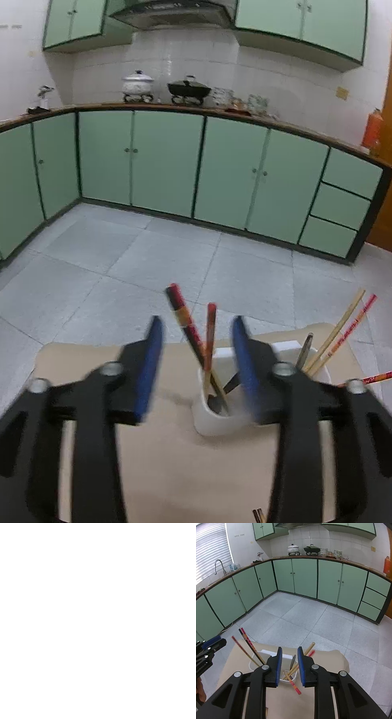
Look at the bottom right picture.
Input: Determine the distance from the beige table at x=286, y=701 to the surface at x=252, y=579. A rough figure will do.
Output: Looks like 168 centimeters.
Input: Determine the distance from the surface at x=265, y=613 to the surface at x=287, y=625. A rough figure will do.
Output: Looks like 50 centimeters.
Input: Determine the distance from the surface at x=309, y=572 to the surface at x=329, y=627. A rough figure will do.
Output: Looks like 91 centimeters.
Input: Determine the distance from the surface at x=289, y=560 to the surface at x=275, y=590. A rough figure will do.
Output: Looks like 80 centimeters.
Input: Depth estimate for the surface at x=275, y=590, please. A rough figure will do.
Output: I'd say 198 centimeters.
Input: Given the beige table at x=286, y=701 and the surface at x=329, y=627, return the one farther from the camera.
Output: The surface at x=329, y=627 is farther.
